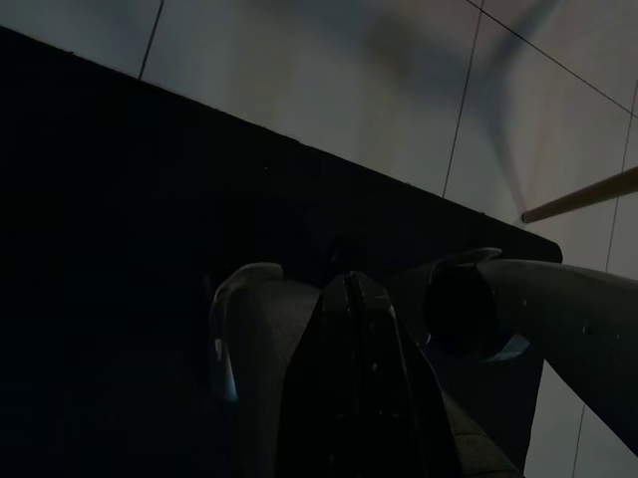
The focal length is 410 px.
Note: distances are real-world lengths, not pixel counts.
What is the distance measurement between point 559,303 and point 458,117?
2.042 ft

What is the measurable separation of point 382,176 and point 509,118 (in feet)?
1.173

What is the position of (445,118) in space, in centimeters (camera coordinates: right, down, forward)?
(22.9, -24.4, 78.8)

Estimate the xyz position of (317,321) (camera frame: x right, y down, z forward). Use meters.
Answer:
(-0.002, 0.016, 0.083)

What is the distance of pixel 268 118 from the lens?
617 millimetres

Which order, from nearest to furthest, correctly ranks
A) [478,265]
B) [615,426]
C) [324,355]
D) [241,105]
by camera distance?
[324,355] < [615,426] < [478,265] < [241,105]

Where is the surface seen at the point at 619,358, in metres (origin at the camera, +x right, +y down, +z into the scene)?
(0.169, 0.066, 0.237)

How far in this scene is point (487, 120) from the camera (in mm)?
833

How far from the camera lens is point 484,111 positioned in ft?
2.730

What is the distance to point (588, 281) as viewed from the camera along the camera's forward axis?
25.2 centimetres

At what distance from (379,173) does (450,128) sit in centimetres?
19.8

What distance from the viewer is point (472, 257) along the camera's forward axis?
1.459 feet

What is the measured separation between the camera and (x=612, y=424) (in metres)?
0.244

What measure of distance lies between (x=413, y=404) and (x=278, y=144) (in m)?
0.584

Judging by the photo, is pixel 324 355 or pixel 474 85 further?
pixel 474 85

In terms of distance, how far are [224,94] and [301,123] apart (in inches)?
4.77

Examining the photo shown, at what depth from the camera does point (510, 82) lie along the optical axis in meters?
0.859

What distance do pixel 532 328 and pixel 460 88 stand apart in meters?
0.654

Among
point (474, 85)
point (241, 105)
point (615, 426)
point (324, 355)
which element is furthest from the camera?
point (474, 85)

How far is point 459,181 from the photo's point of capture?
2.628 feet

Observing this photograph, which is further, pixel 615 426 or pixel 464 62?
pixel 464 62

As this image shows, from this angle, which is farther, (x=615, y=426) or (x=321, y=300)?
(x=615, y=426)

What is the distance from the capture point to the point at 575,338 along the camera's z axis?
26.2 centimetres
